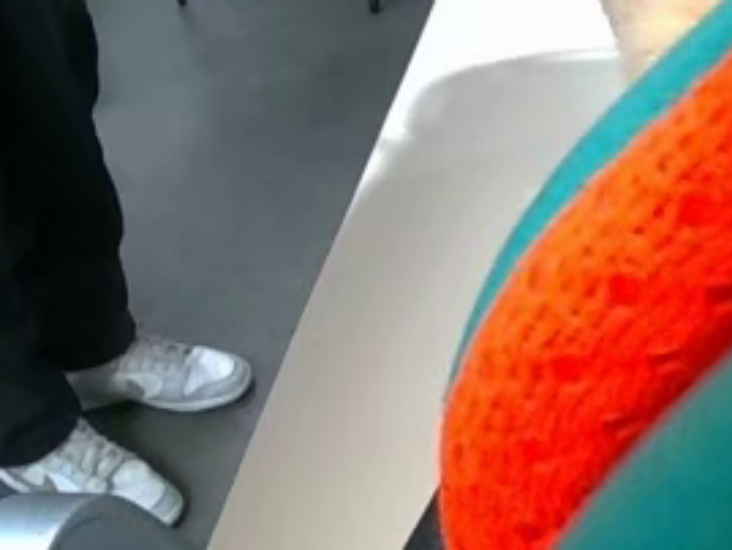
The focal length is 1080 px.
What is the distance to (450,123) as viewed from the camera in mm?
427

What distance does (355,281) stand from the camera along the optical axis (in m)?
0.364

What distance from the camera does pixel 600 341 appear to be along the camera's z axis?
5.4 centimetres

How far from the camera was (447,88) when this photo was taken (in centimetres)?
44.6

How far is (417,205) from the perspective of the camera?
39.1 cm

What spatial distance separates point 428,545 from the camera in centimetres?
6.9

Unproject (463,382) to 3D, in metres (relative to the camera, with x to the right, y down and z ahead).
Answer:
(0.006, 0.006, 0.060)

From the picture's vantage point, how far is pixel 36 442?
1.151 m

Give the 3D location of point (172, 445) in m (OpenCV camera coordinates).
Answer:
(-0.222, 0.200, 1.282)

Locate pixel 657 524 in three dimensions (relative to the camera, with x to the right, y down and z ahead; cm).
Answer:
(1.4, 1.2, 5.1)

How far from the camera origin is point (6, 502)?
1.249 feet

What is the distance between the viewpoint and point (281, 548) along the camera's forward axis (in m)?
0.307
